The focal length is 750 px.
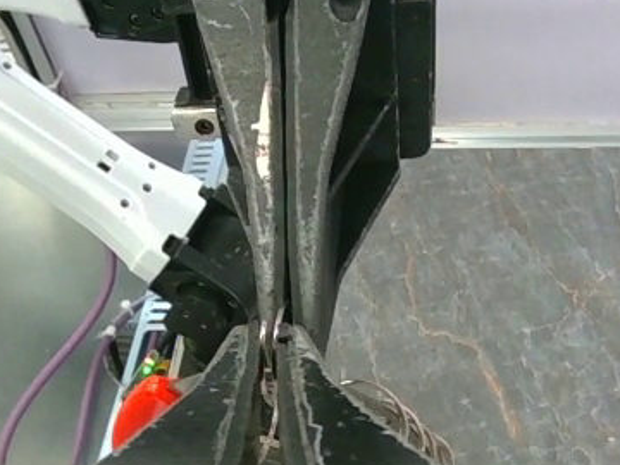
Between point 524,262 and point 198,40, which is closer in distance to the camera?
point 198,40

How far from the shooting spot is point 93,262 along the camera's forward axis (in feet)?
2.16

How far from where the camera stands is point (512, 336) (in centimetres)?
57.4

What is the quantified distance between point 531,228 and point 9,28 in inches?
21.18

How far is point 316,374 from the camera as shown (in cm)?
11.4

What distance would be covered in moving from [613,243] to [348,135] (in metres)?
0.50

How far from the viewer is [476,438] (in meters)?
0.52

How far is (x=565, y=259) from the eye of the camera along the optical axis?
0.62 meters

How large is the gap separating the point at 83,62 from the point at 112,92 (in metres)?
0.04

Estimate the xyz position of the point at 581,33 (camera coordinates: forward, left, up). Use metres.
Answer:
(0.701, -0.249, 0.182)

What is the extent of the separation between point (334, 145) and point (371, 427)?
0.09 metres

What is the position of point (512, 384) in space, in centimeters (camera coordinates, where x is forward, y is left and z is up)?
(54.6, -14.7, -11.1)

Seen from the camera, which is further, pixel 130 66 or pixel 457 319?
pixel 130 66

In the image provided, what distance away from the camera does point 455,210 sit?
0.66 meters

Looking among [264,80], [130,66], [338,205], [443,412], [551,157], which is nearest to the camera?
[264,80]

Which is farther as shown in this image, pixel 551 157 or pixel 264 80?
pixel 551 157

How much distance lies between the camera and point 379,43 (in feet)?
0.63

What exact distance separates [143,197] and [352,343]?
0.689 feet

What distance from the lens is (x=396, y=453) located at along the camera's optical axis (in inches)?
3.31

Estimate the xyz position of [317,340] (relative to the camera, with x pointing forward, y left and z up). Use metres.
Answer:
(0.164, -0.002, -0.024)

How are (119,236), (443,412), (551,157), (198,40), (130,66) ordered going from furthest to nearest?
(130,66) > (551,157) > (443,412) > (119,236) > (198,40)

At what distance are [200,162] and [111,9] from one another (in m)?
0.42

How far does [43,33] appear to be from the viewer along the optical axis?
76.5cm
